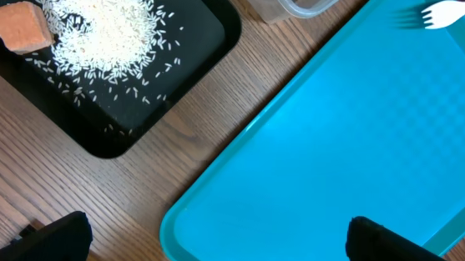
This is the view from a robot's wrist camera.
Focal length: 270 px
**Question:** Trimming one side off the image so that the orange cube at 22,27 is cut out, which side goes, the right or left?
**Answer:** left

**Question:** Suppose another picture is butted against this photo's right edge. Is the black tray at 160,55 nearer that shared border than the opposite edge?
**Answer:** no

